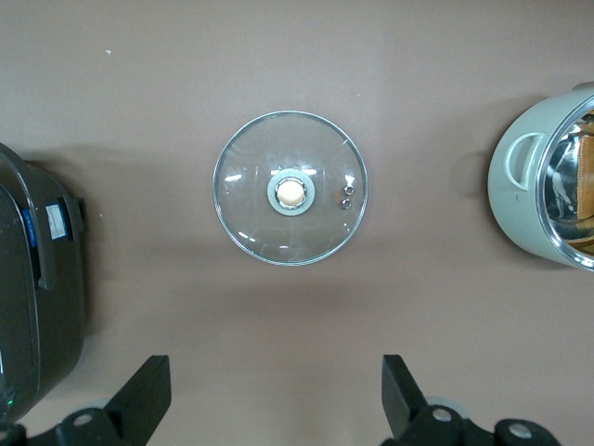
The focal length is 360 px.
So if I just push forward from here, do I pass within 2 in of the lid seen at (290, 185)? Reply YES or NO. NO
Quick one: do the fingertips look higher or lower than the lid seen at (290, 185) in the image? In the image, the fingertips appear lower than the lid seen at (290, 185).
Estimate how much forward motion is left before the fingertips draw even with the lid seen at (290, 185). That'd be 350 mm.
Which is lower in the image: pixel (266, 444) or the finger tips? In the image, pixel (266, 444) appears lower than the finger tips.
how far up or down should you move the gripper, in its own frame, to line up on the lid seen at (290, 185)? Move the gripper 90 mm up.
